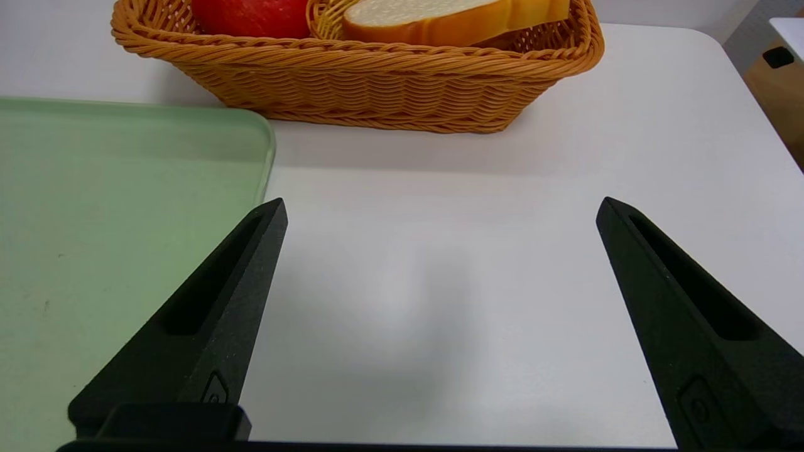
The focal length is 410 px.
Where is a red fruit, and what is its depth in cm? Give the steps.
Pixel: (264, 22)
Opposite edges: (196, 19), (306, 19)
Size in the image = 306 - 196 = 110 px
True size ≈ 7.2 cm
Depth = focal length · true size / size in the image = 410 · 7.2 / 110 = 26.8 cm
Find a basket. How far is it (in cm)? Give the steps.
Pixel: (325, 80)
Opposite edges: (175, 66), (593, 66)
Size in the image = 593 - 175 = 418 px
True size ≈ 25.1 cm
Depth = focal length · true size / size in the image = 410 · 25.1 / 418 = 24.6 cm
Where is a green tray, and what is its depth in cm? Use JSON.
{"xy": [132, 179], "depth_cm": 28.1}
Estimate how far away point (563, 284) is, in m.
0.257
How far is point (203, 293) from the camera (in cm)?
8.5
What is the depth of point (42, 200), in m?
0.267
